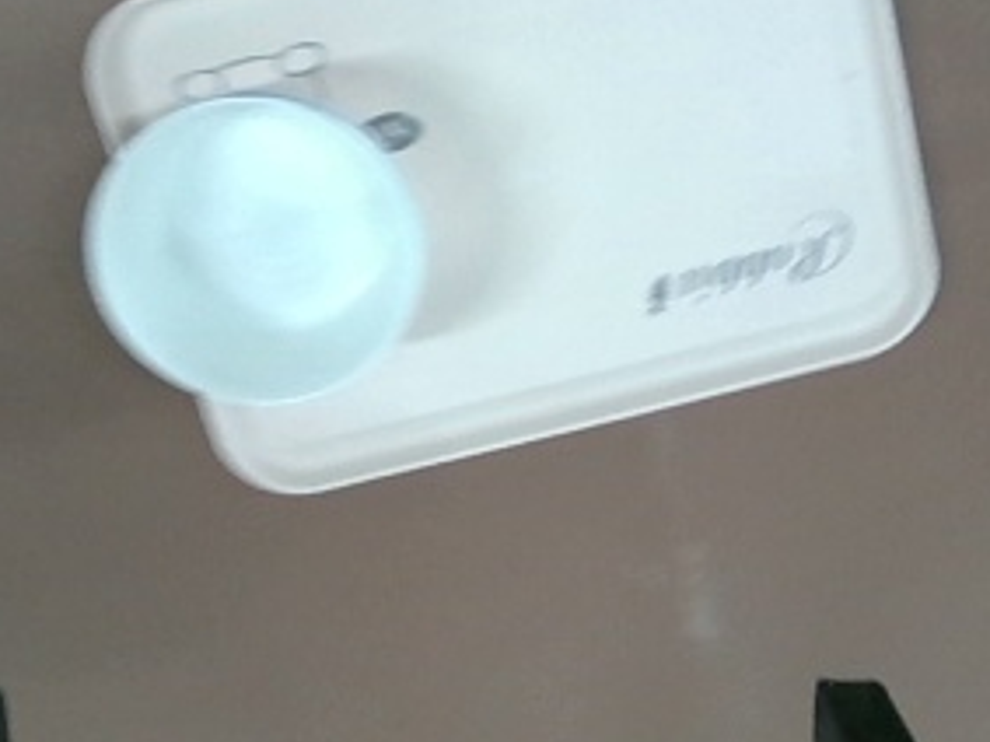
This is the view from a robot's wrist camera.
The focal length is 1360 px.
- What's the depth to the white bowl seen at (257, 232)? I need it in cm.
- 53 centimetres
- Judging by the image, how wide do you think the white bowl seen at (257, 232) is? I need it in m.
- 0.13 metres
